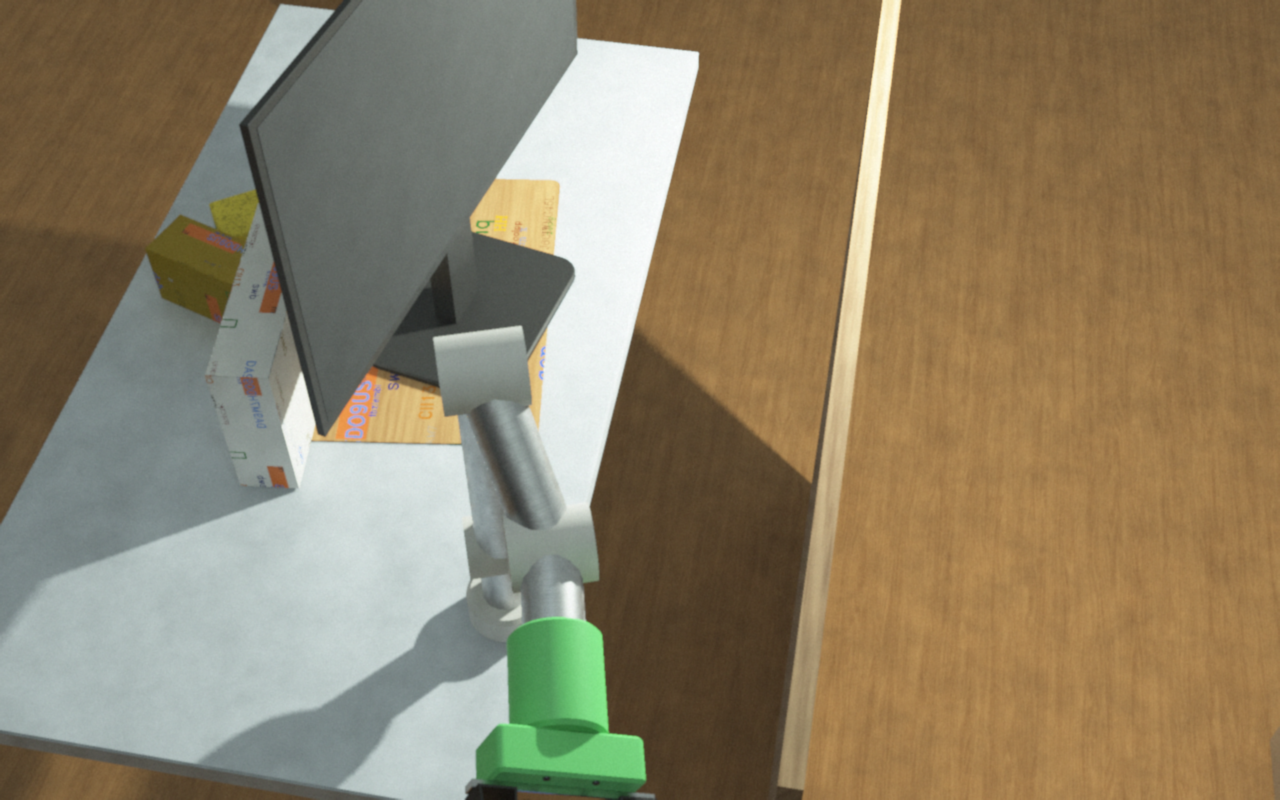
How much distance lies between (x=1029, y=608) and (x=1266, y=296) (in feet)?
2.951

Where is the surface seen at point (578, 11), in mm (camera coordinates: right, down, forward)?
(-140, -885, 3552)

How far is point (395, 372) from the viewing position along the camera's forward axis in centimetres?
165.1

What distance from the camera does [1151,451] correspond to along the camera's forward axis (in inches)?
108.34

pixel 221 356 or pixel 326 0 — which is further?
pixel 326 0

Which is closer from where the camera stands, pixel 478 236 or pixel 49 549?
pixel 49 549

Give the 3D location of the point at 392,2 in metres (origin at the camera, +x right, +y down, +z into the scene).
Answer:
(-0.207, -0.332, 1.303)

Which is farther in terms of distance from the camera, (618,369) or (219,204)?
(219,204)

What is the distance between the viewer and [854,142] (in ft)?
10.728

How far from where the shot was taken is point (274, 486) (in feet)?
5.117

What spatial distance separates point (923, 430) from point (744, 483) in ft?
1.132

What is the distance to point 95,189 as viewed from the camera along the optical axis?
3.173 metres

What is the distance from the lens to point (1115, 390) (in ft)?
9.320

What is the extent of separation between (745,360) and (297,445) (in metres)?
1.447

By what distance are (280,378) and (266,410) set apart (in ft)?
0.108

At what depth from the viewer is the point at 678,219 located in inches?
122.90

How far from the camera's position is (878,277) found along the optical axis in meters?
3.021
